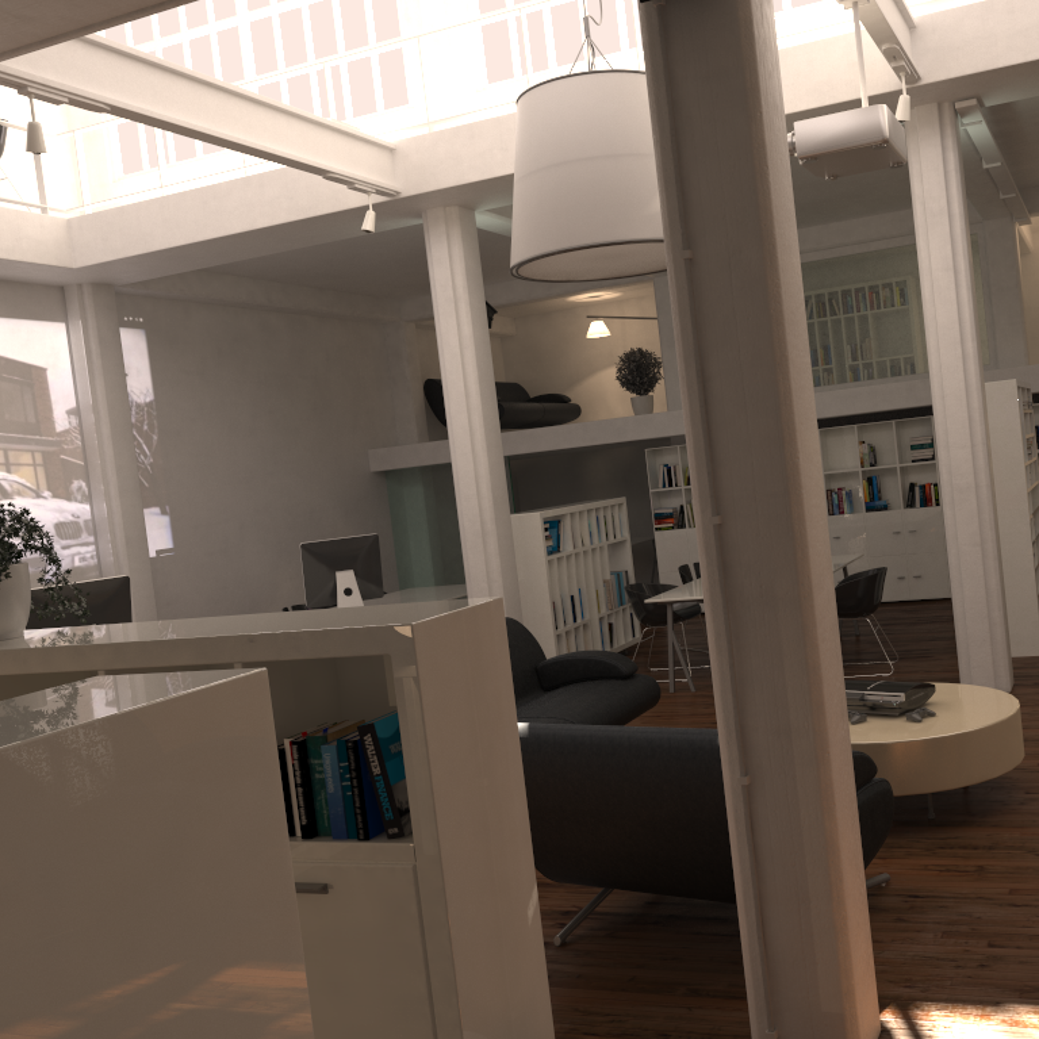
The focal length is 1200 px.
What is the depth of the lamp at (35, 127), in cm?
742.2
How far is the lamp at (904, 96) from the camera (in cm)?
896.9
